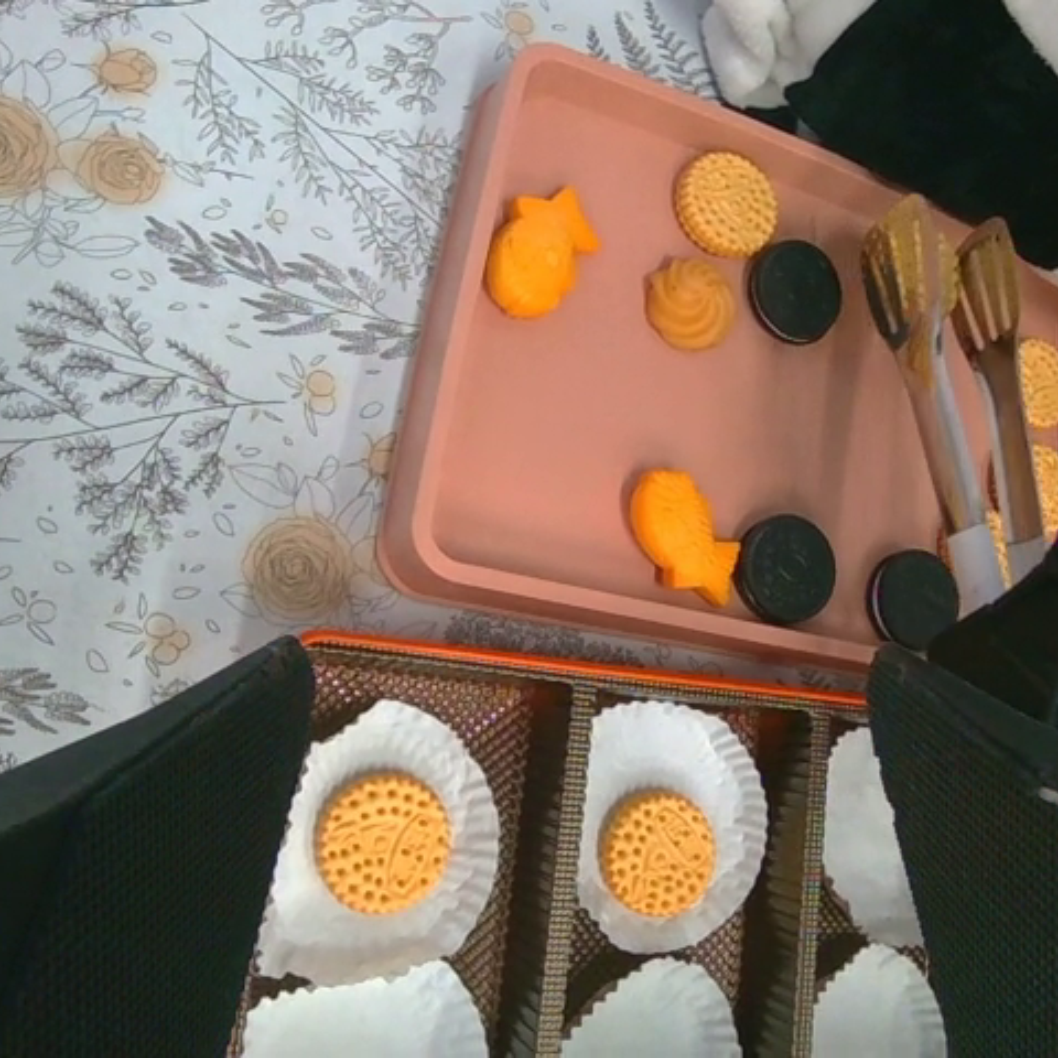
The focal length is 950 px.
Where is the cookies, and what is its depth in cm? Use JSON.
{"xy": [726, 201], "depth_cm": 41.8}
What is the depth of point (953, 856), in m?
0.113
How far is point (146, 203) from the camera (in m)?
0.347
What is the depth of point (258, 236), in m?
0.362
